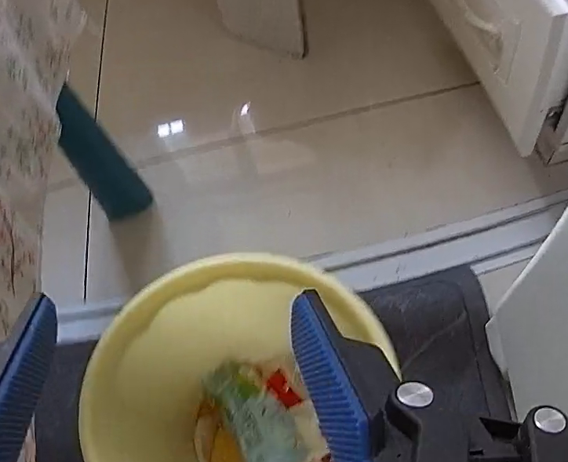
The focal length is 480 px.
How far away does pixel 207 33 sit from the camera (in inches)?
32.67

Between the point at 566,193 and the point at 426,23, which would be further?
the point at 426,23

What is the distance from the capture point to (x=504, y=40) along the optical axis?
473 millimetres

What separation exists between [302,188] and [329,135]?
9.4 centimetres

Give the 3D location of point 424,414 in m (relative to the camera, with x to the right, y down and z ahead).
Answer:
(0.025, 0.031, 0.077)

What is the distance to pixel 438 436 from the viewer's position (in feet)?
0.236

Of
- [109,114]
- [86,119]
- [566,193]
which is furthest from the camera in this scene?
[109,114]

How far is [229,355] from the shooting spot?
443 millimetres

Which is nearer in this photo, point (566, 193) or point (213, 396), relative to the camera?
point (213, 396)

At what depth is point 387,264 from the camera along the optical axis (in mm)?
581

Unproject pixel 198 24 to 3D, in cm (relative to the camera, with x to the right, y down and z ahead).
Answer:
(-15.1, -39.0, 84.4)

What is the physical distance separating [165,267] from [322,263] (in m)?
0.205

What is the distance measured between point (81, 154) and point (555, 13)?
0.542 meters

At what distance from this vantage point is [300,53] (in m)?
0.754

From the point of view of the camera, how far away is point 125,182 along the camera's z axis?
616mm

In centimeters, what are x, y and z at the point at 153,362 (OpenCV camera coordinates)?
(-10.2, 10.8, 37.1)

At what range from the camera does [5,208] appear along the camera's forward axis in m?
0.271

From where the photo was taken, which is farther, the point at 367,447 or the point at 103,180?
the point at 103,180

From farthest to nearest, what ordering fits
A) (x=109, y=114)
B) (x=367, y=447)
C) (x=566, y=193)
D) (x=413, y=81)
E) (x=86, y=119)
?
(x=109, y=114)
(x=413, y=81)
(x=566, y=193)
(x=86, y=119)
(x=367, y=447)

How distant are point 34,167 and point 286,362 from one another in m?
0.290

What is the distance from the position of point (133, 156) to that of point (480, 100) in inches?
21.36

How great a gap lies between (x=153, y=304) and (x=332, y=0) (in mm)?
700

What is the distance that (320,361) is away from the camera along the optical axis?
0.100m
